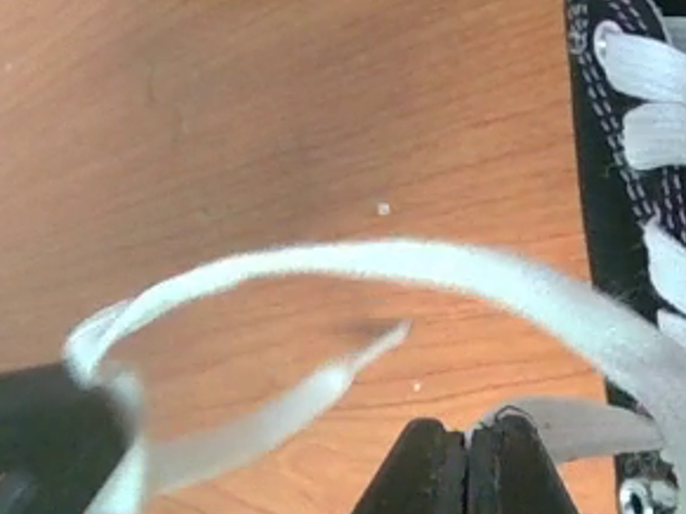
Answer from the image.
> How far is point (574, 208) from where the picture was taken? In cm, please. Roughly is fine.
21 centimeters
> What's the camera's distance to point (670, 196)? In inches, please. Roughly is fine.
6 inches
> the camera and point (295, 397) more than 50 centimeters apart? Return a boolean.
False
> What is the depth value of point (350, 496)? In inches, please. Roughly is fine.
11 inches
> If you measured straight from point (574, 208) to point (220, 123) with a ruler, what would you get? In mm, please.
146 millimeters
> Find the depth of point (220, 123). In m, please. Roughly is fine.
0.32 meters
